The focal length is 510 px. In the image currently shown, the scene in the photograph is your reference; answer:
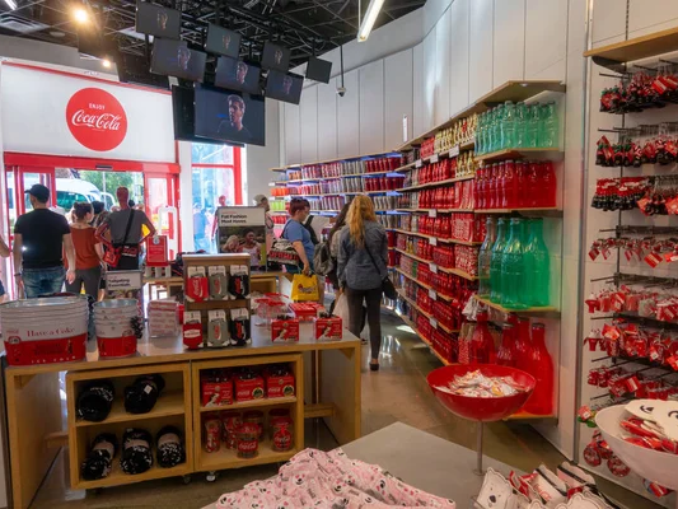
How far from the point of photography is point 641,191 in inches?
99.0

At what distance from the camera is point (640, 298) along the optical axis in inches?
100.0

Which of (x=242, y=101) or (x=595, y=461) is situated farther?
(x=242, y=101)

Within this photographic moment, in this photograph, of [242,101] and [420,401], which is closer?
[420,401]

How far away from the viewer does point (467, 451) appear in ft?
6.61

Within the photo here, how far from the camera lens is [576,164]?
3.16 metres

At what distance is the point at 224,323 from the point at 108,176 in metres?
9.58

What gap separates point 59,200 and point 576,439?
10285 millimetres

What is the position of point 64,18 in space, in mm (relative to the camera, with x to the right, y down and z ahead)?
(-4978, -4273, 9054)

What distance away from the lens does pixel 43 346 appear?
2.60 metres

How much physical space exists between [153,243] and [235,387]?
7.34ft

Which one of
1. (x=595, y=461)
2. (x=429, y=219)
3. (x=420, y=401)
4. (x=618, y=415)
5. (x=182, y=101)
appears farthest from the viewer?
(x=182, y=101)

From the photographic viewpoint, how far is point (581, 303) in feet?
10.2

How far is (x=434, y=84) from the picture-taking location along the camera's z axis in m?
6.54

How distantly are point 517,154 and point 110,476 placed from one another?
10.5 feet

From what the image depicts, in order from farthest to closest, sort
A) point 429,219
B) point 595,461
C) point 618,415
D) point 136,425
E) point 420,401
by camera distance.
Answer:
point 429,219 > point 420,401 > point 136,425 > point 595,461 > point 618,415

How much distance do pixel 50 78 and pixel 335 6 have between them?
226 inches

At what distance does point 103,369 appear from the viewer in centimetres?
275

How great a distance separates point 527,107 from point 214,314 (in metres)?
2.49

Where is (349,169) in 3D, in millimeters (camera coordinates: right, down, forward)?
(168, -1422, 8497)

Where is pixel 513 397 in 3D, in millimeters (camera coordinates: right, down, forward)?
(580, 477, 1696)

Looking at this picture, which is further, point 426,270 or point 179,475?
point 426,270

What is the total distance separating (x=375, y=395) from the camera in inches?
177
